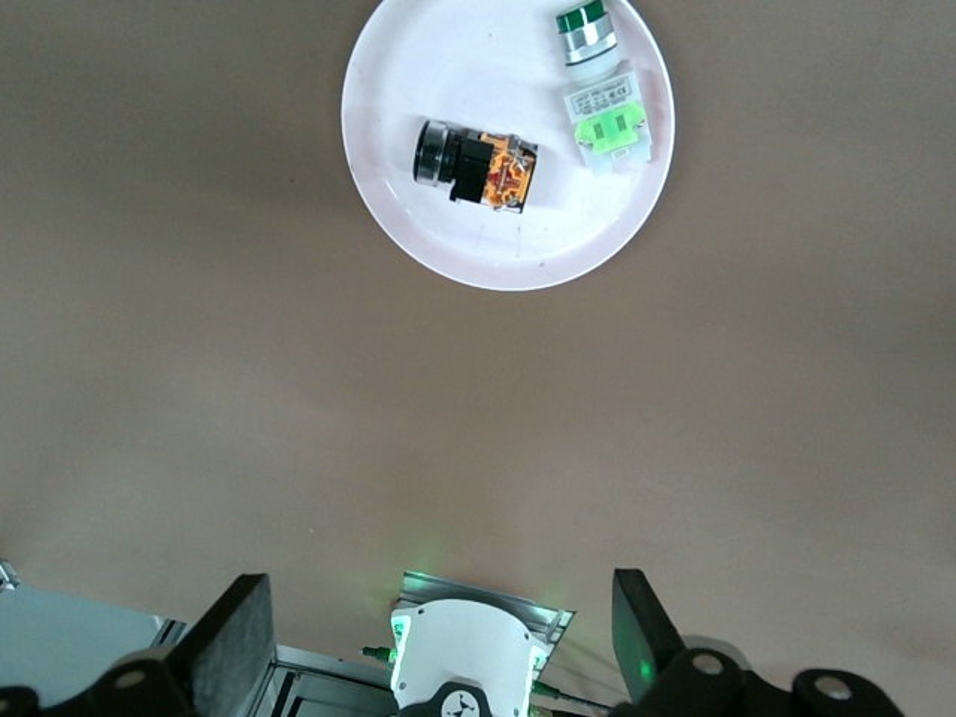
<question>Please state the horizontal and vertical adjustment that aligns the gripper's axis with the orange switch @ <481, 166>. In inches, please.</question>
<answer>Right: 0.4 in; up: 6.2 in</answer>
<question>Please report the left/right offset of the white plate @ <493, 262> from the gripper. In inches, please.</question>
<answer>Right: 0.7 in</answer>
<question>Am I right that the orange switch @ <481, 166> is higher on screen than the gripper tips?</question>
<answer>Yes</answer>
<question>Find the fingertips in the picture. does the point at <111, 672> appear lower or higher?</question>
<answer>Lower</answer>
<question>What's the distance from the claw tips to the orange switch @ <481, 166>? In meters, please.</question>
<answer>0.233 m</answer>
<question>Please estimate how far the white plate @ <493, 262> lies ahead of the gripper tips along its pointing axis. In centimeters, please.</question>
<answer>23.1 cm</answer>
